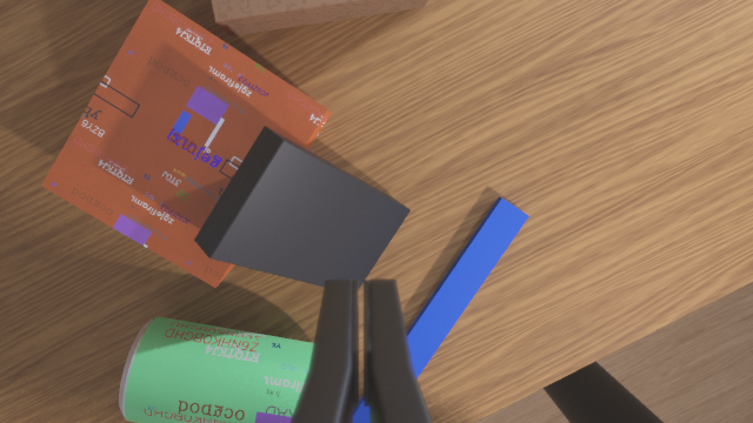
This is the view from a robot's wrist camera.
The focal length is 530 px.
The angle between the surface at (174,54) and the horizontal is 0°.
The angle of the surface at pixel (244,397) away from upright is 77°.
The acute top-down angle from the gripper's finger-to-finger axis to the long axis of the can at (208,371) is 11°.
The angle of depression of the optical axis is 81°.
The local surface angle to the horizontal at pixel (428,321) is 0°.
